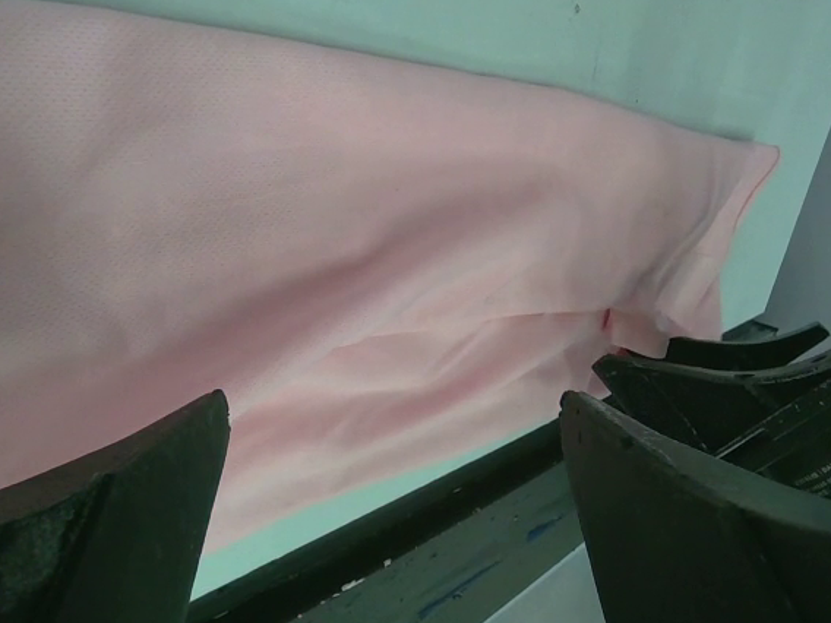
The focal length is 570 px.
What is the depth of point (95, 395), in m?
0.167
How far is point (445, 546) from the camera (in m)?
0.357
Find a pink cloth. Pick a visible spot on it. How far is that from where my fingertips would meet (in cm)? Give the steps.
Where the fingertips would meet: pixel (390, 404), depth: about 14.9 cm
Pink cloth: pixel (394, 252), depth: about 22.2 cm
Ahead = object depth - fingertip depth = 22.2 - 14.9 = 7.3 cm
Right of the fingertips: about 0.1 cm
Down from the fingertips: about -5.0 cm
Straight-line distance = sqrt(ahead^2 + right^2 + down^2) = sqrt(7.3^2 + 0.1^2 + (-5.0)^2) = 8.8 cm
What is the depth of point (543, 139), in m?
0.271
